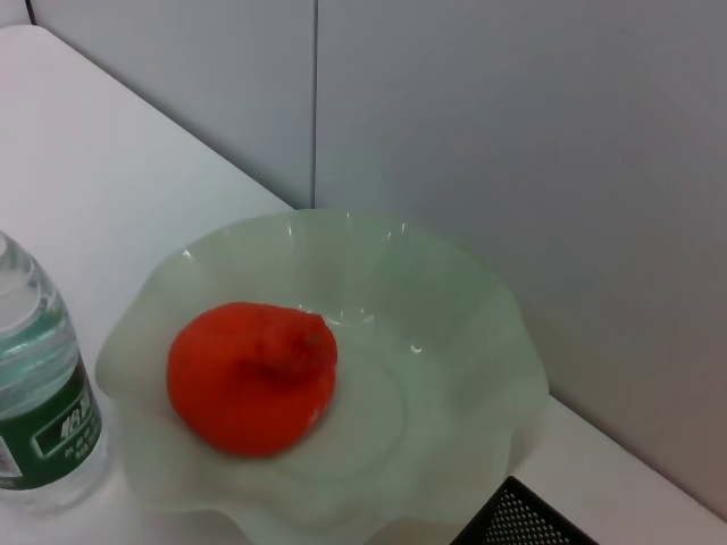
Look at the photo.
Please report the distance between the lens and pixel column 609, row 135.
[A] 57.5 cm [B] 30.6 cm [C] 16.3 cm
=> [B] 30.6 cm
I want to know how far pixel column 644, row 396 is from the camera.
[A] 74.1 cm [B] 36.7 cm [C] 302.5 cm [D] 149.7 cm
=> [B] 36.7 cm
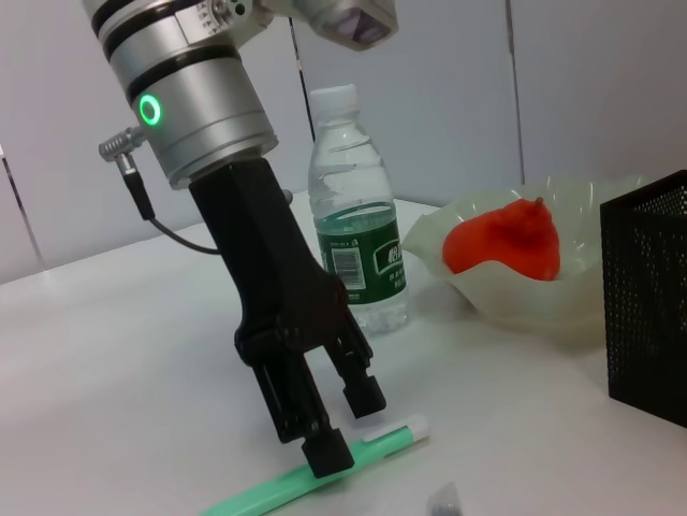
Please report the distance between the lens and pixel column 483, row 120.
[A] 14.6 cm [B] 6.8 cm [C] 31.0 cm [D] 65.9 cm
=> [D] 65.9 cm
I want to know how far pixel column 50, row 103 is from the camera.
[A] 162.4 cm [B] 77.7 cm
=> [B] 77.7 cm
